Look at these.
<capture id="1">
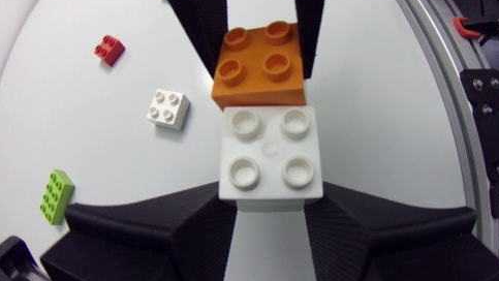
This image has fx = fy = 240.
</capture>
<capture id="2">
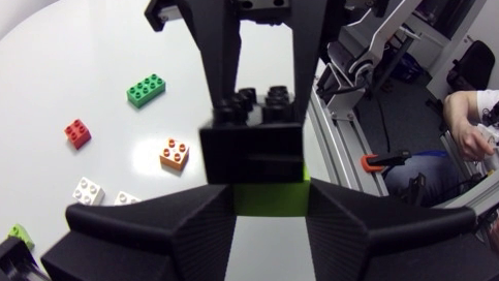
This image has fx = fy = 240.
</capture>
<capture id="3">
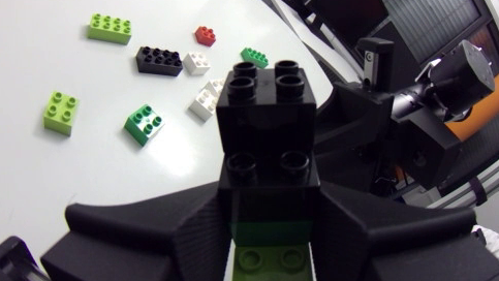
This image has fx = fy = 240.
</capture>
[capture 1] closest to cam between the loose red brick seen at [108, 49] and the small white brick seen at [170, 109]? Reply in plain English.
The small white brick is closer.
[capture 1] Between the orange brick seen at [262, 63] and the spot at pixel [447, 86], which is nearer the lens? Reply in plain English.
Looks like the orange brick seen at [262, 63].
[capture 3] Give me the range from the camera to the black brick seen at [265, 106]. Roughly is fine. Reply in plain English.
The camera is 0.08 metres from the black brick seen at [265, 106].
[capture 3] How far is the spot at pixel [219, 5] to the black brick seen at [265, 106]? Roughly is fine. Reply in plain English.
Around 0.61 metres, point to point.
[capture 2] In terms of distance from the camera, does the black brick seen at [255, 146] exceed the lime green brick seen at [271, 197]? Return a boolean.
false
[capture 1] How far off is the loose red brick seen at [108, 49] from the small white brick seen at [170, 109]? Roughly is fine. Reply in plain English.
Best guess: 0.14 metres.
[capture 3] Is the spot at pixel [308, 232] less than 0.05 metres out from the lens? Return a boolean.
false
